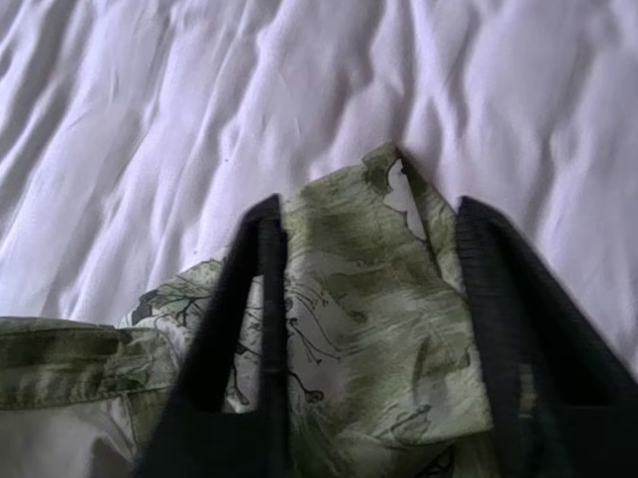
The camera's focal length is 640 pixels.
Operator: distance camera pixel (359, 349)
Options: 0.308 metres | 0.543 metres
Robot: 0.308 metres
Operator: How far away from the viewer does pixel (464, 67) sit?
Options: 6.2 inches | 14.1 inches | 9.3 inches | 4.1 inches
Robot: 14.1 inches
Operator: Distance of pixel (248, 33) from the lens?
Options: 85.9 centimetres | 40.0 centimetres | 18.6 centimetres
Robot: 40.0 centimetres
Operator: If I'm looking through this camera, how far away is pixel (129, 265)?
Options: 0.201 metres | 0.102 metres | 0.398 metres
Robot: 0.398 metres
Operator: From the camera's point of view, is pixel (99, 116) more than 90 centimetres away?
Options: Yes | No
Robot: No
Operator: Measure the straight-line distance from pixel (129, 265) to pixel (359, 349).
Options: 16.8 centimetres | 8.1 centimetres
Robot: 16.8 centimetres
